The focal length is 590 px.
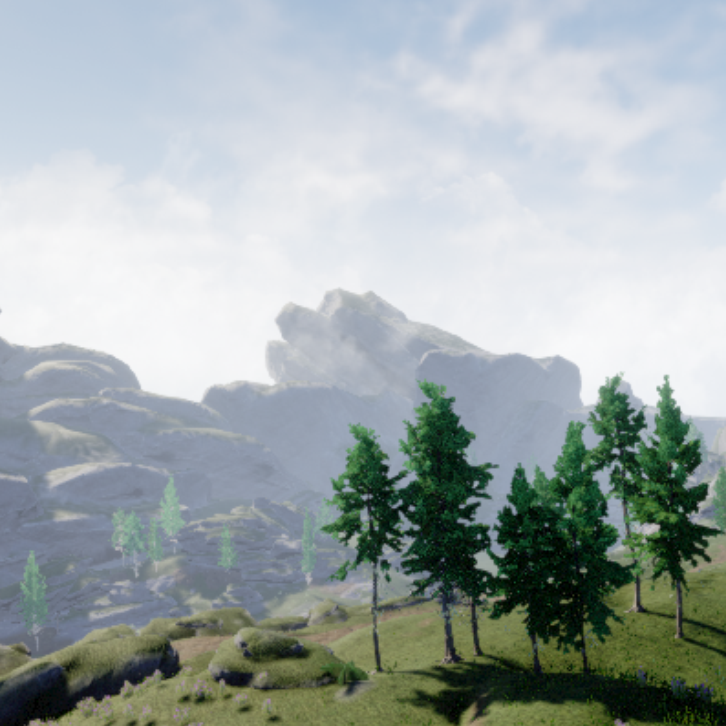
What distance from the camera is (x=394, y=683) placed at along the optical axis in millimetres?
26452

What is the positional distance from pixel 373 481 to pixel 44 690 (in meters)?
21.1

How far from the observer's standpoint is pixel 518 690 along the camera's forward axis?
22015 mm

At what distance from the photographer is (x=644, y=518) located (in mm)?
27797

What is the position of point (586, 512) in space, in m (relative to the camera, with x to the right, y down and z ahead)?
(9.77, 6.59, 23.81)

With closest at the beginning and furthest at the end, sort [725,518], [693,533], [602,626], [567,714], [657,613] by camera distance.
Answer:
[567,714] < [602,626] < [693,533] < [657,613] < [725,518]

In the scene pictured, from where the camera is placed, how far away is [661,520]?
2573cm

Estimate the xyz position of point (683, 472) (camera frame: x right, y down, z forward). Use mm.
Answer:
(15697, 5475, 26223)

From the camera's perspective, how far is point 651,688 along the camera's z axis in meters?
20.1

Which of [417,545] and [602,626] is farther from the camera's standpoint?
[417,545]

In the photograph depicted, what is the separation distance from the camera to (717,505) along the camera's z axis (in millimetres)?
71135

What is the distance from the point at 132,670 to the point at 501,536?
21.7 m

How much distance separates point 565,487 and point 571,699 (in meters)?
8.30

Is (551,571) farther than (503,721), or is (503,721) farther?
(551,571)

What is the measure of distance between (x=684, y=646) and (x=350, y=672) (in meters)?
16.7

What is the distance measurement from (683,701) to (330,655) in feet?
55.5

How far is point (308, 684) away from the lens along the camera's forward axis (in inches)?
1069

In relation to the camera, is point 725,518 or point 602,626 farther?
point 725,518

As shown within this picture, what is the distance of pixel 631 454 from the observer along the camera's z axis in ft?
104

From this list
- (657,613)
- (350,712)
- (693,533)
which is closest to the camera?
(350,712)

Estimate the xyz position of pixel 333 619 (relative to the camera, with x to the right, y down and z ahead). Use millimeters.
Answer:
(-2472, 27966, 63421)

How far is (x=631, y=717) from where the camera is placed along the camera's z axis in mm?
18223

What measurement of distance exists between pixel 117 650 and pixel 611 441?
29.9m
